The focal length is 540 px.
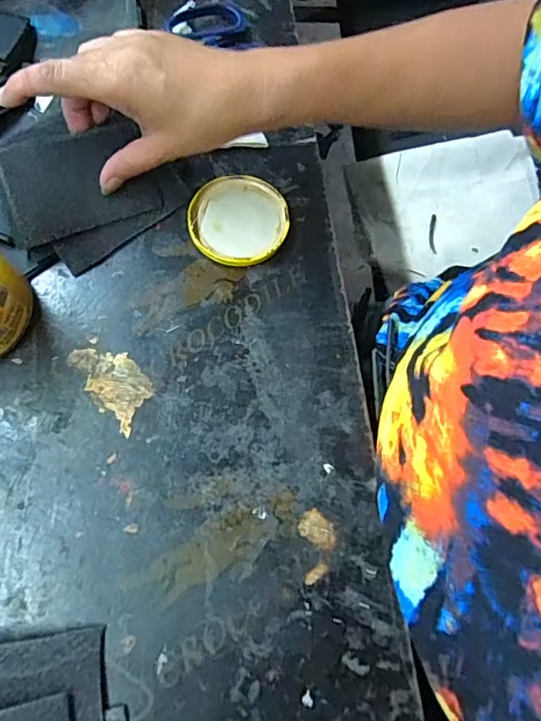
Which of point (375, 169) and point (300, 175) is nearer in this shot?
point (300, 175)

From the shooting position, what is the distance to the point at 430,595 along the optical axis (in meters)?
0.314

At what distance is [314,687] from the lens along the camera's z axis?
0.326 meters

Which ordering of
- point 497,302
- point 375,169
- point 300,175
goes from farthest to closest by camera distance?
point 375,169 > point 300,175 > point 497,302

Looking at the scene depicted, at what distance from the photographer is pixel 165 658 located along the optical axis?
0.321 m

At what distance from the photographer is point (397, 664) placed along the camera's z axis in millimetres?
332

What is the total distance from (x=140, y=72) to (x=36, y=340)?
189 millimetres

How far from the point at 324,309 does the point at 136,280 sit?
0.134m

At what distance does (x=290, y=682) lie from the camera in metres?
0.325

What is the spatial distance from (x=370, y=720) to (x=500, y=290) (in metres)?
0.240

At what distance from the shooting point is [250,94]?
0.299m

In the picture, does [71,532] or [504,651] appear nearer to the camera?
[504,651]

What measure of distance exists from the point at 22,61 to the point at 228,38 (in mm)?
171

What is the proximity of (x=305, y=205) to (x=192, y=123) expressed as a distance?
0.119 metres

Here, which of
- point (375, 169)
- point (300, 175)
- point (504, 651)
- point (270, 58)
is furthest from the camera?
point (375, 169)

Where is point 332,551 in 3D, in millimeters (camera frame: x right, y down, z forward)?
(34, 107, 341)

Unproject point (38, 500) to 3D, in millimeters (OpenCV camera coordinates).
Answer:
(-142, 82, 333)

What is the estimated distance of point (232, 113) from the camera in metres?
0.304

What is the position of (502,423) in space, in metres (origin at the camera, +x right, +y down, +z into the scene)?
(0.091, 0.022, 0.230)

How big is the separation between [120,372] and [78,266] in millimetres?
83

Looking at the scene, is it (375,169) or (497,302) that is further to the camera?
(375,169)

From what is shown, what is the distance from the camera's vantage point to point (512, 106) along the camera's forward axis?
336 mm

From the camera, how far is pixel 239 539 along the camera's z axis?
338mm
